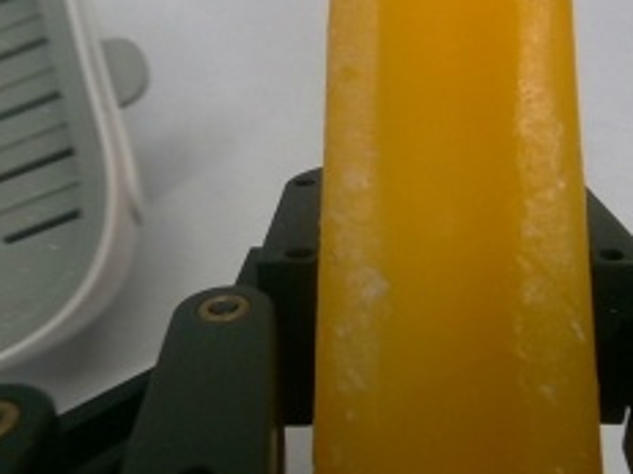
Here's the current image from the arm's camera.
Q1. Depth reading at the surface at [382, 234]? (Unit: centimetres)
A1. The distance from the camera to the surface at [382, 234] is 7.3 cm.

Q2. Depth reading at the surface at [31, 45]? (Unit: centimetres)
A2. The distance from the camera to the surface at [31, 45] is 16.7 cm.

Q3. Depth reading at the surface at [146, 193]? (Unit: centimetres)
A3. The distance from the camera to the surface at [146, 193] is 20.1 cm.

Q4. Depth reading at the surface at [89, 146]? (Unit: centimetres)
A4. The distance from the camera to the surface at [89, 146] is 14.9 cm.

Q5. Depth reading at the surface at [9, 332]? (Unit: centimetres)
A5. The distance from the camera to the surface at [9, 332] is 14.7 cm.

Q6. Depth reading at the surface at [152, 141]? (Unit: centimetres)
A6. The distance from the camera to the surface at [152, 141] is 20.5 cm.

